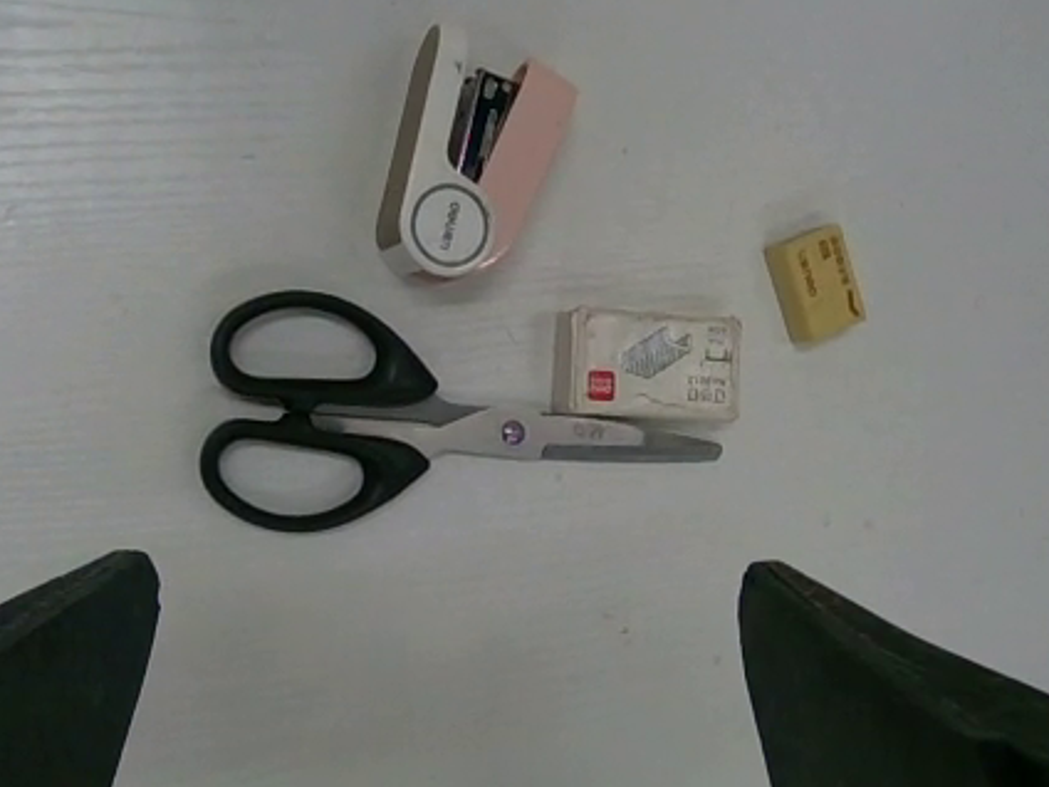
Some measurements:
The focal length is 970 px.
[request] Say the depth of the beige eraser at 815,278. Answer in a sentence.
[reply] The beige eraser at 815,278 sits 0.297 m from the camera.
[request] Across, is the beige eraser at 815,278 bigger than 0.05 m?
[reply] nope
[request] What depth does the camera see the black-handled scissors at? Answer in a sentence.
[reply] Looking through the camera, the black-handled scissors is about 0.267 m away.
